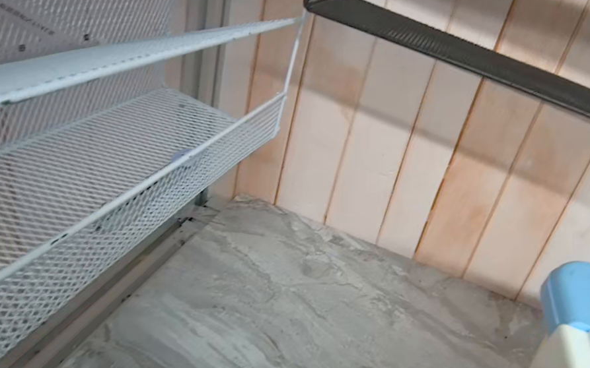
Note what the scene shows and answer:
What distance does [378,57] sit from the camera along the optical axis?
18.57 inches

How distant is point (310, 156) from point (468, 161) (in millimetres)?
186

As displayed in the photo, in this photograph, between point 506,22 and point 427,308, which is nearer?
point 506,22

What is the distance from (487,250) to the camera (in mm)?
501

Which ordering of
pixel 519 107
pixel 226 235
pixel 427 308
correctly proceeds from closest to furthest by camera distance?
pixel 519 107, pixel 427 308, pixel 226 235

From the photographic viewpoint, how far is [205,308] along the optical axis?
1.399 ft

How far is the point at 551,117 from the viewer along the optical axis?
42.7 cm

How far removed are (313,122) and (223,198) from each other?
6.14 inches

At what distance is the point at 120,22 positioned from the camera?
389 mm

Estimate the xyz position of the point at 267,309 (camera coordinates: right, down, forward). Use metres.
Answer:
(-0.022, 0.113, 0.435)

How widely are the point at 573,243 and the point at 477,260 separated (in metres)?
0.11

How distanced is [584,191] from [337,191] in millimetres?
285

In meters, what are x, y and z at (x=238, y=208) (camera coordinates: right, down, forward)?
(-0.064, 0.029, 0.565)

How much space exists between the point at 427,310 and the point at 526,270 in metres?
0.14

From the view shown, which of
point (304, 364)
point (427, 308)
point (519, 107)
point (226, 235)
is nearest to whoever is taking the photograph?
point (304, 364)

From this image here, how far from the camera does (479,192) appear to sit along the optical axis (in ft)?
1.58

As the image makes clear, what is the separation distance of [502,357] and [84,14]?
0.46 metres

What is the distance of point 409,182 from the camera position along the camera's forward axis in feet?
1.67

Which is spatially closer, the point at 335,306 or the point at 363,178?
the point at 335,306

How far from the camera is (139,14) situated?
0.41 m

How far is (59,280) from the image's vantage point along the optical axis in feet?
0.77

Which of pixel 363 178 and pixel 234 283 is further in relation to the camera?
pixel 363 178

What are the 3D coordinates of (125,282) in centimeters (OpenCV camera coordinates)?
(-14.8, 8.5, 44.2)
